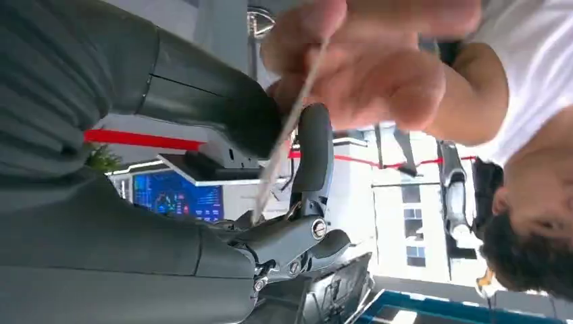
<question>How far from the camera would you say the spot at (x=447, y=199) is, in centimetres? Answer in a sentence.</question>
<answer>The range from the camera to the spot at (x=447, y=199) is 157.5 cm.</answer>
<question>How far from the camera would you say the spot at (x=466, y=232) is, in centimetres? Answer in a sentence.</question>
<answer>The range from the camera to the spot at (x=466, y=232) is 154.3 cm.</answer>
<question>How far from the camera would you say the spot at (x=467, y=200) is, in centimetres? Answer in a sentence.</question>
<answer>The range from the camera to the spot at (x=467, y=200) is 153.5 cm.</answer>
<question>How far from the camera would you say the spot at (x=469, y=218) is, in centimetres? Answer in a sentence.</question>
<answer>The range from the camera to the spot at (x=469, y=218) is 154.6 cm.</answer>
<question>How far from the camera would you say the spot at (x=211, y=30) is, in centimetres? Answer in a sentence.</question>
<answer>The range from the camera to the spot at (x=211, y=30) is 130.0 cm.</answer>
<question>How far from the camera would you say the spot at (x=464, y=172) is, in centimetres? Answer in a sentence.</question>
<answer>The range from the camera to the spot at (x=464, y=172) is 155.8 cm.</answer>
